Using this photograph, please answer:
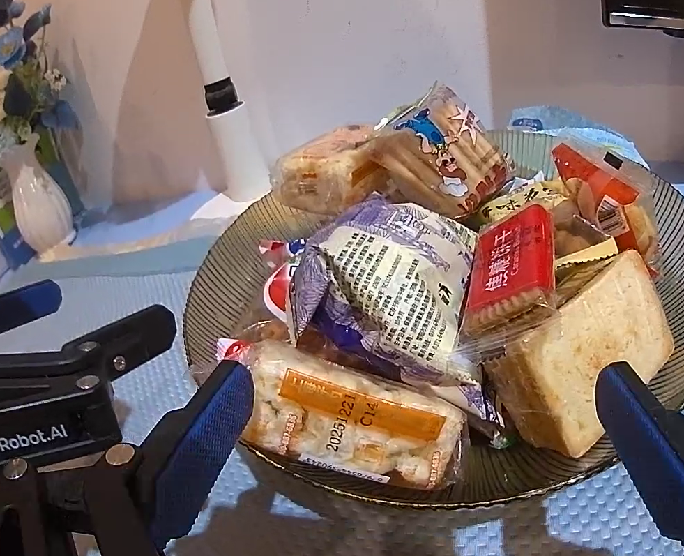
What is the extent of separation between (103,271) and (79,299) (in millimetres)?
44

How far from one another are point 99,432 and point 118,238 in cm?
46.0

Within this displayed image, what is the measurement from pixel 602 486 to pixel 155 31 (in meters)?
0.576

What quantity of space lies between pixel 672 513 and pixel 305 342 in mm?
146

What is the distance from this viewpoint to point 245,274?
0.246 meters

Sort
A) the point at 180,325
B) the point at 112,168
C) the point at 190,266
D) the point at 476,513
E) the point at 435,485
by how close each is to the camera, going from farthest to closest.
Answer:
1. the point at 112,168
2. the point at 190,266
3. the point at 180,325
4. the point at 476,513
5. the point at 435,485

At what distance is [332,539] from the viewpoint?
16.1 centimetres

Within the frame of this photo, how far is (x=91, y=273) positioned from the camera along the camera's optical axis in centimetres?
41.9

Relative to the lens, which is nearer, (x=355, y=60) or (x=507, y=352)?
(x=507, y=352)

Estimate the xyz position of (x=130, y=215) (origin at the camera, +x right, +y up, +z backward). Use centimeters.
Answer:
(-30.6, 8.1, -55.9)

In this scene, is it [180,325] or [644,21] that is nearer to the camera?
[644,21]

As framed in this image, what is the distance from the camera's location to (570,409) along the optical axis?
129 mm

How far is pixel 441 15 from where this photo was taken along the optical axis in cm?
32.9

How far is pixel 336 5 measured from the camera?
35.2cm

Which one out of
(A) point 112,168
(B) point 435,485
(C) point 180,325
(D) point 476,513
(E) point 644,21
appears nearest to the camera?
(B) point 435,485

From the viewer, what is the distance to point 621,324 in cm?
13.6

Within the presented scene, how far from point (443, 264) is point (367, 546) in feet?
0.406

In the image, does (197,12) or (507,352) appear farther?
(197,12)

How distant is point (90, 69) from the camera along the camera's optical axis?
47.9 cm

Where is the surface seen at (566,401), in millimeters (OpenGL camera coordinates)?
(75, -44, -130)

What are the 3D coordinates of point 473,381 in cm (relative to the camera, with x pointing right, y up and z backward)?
(4.8, -3.9, -15.3)

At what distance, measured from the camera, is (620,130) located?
333 mm

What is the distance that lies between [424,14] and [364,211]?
26.2 centimetres
